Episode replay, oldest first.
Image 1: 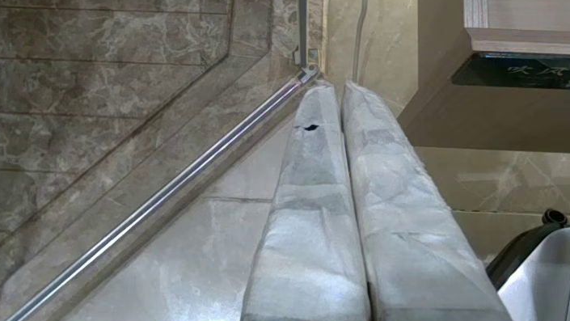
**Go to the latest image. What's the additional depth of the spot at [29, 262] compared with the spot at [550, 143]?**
My estimate is 19 centimeters.

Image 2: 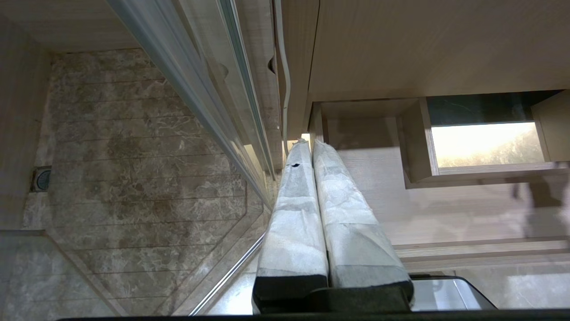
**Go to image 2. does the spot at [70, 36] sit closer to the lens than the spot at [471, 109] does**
Nope

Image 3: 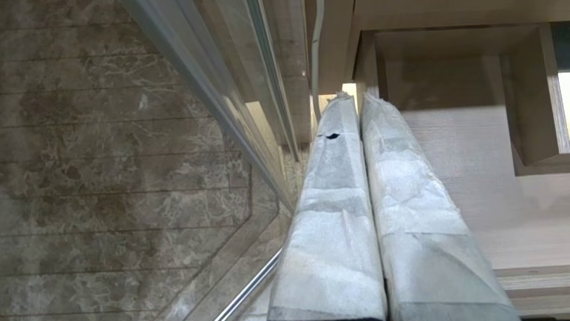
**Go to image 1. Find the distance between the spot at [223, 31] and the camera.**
Roughly 70 centimeters from the viewpoint.

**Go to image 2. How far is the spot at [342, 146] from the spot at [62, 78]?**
Around 106 centimeters, point to point.

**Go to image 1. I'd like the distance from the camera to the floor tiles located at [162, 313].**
Looks like 66 centimeters.

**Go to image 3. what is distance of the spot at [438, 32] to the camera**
About 66 centimeters from the camera.

